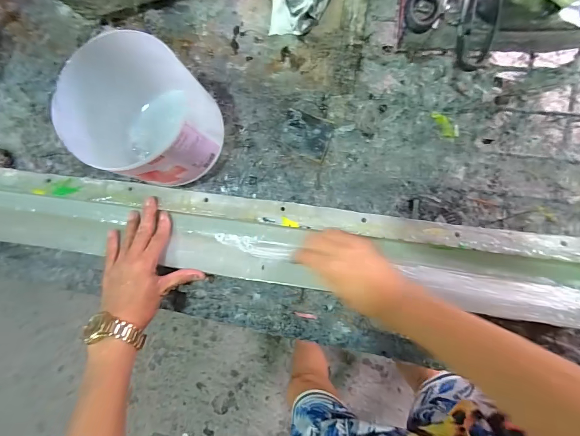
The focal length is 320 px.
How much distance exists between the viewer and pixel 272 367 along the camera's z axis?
1.296 metres

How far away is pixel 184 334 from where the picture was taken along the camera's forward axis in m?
1.317

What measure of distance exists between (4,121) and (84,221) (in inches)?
9.80

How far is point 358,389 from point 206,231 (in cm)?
112.1

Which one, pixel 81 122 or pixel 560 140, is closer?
pixel 81 122

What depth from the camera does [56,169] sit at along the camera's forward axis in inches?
19.81

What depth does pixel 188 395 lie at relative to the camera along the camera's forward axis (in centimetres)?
132.0

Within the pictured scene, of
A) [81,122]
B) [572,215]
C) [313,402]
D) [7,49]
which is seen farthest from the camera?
[313,402]

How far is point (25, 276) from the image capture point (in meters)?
0.521

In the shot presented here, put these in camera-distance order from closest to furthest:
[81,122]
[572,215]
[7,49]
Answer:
[81,122], [572,215], [7,49]

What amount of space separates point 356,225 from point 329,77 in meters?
0.214

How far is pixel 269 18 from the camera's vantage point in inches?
18.42

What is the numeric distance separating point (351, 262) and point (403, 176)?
6.56 inches

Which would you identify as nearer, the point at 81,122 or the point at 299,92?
the point at 81,122

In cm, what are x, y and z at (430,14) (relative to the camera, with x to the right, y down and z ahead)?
(14.7, -21.3, 34.4)

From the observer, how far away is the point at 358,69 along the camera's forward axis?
0.457 m

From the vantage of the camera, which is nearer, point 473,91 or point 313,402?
point 473,91

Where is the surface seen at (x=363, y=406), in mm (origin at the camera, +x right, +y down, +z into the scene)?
(283, 726, 1280)

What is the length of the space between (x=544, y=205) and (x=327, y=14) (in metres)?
0.388

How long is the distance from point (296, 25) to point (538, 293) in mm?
449

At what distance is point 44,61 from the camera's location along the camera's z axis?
51.0 centimetres

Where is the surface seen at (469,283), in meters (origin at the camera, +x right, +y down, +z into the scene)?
(0.211, 0.077, 0.392)

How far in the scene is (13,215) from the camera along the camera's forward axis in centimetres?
47.3
